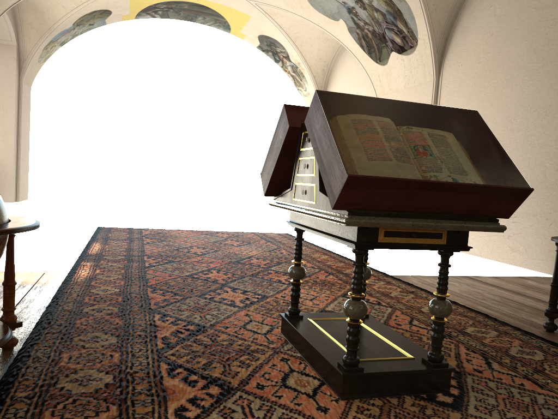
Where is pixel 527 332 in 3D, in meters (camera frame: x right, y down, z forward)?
(2.50, 1.14, 4.85)

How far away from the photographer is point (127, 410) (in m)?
2.73

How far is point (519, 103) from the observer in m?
9.68

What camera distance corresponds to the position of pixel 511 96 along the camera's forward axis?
9.90m

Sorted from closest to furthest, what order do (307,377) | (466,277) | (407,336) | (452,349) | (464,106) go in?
1. (307,377)
2. (452,349)
3. (407,336)
4. (466,277)
5. (464,106)

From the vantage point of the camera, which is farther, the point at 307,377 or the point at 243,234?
the point at 243,234

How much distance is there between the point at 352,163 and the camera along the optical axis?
106 inches

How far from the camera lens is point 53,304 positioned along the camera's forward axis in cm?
471

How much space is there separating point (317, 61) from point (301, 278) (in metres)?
16.0

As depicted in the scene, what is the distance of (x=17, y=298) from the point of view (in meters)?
4.90

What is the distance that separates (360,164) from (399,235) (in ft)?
1.99

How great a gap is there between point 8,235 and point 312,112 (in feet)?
7.11

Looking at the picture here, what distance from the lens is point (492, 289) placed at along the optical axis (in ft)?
23.2

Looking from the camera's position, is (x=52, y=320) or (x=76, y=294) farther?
(x=76, y=294)

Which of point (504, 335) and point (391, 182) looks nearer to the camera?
point (391, 182)

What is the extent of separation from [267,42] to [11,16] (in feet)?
29.3

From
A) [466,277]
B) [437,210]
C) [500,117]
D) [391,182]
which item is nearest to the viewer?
[391,182]

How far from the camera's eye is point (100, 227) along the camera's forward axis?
11.0 m

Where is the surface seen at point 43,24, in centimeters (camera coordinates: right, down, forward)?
(-779, -643, 1596)

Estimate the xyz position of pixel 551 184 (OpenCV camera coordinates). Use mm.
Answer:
(4998, -633, 8872)

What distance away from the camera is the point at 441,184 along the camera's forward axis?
109 inches

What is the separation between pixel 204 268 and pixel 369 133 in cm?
457

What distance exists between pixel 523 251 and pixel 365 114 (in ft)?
25.4
